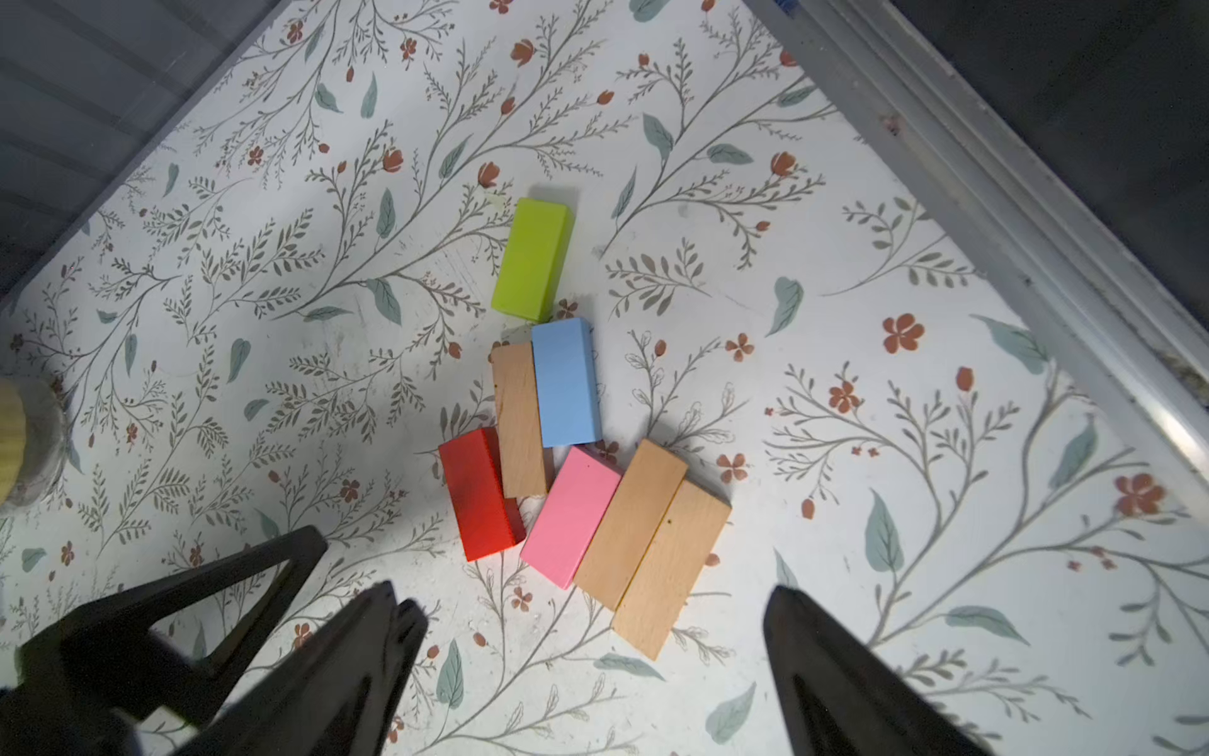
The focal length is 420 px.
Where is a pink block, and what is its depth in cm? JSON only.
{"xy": [585, 484], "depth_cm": 20.9}
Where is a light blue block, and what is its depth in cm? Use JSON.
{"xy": [564, 366], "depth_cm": 21.8}
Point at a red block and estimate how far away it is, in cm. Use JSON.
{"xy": [488, 515], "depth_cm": 22.2}
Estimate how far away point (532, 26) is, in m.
0.261
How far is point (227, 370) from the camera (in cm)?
30.6
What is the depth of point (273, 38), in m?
0.326
